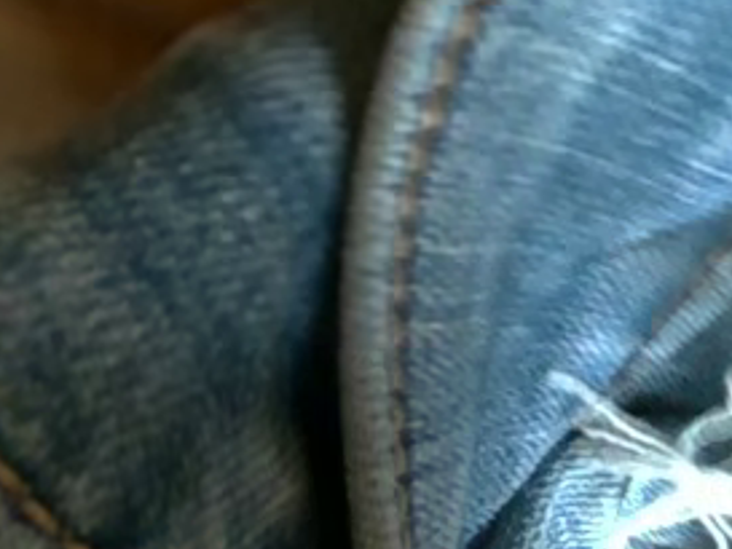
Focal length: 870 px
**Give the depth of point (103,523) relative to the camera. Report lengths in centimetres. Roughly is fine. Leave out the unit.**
7

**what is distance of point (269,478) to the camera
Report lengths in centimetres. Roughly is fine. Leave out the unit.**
8

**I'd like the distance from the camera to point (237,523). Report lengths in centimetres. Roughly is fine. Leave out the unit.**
8

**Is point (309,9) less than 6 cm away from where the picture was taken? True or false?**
false

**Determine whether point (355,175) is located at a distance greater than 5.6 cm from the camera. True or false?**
true

